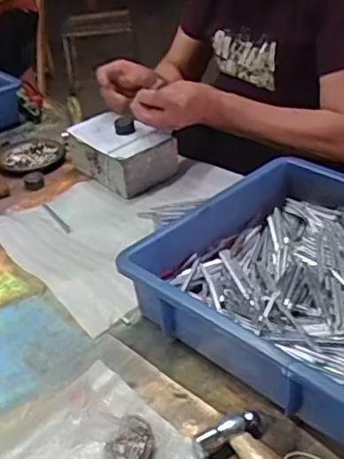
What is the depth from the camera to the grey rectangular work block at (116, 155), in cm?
86.0
